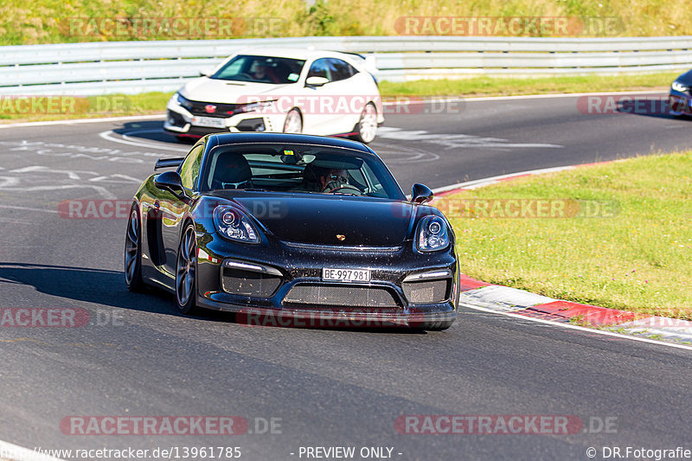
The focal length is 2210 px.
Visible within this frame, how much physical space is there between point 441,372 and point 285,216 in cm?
238

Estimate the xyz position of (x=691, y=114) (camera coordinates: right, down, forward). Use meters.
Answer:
(7.98, -2.68, 51.03)

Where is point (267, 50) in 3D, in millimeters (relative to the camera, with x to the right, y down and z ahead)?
(-1447, -3325, 40844)

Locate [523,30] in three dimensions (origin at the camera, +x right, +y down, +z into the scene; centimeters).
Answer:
(637, -716, 7919)

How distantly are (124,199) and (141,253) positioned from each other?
10742 mm

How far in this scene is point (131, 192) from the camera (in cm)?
2973

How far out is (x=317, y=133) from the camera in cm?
3841

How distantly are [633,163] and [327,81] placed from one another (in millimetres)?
5526

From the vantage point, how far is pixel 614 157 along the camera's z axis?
1580 inches

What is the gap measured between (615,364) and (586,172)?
21.1 meters

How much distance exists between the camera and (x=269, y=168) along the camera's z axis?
17.8 meters

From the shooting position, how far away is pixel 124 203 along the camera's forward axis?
28312mm

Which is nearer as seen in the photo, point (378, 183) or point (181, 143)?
point (378, 183)

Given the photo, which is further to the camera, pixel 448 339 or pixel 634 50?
pixel 634 50

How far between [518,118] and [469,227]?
2316cm

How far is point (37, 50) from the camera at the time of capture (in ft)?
149

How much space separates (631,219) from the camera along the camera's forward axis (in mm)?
28187

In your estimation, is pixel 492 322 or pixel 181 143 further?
pixel 181 143

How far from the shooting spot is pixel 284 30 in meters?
67.2

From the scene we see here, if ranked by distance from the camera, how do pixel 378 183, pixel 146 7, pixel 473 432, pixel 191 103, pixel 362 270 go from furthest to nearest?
1. pixel 146 7
2. pixel 191 103
3. pixel 378 183
4. pixel 362 270
5. pixel 473 432

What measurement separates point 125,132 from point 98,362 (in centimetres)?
2807

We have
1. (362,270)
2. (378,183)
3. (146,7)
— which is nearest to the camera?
(362,270)

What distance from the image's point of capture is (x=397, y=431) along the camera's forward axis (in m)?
10.9
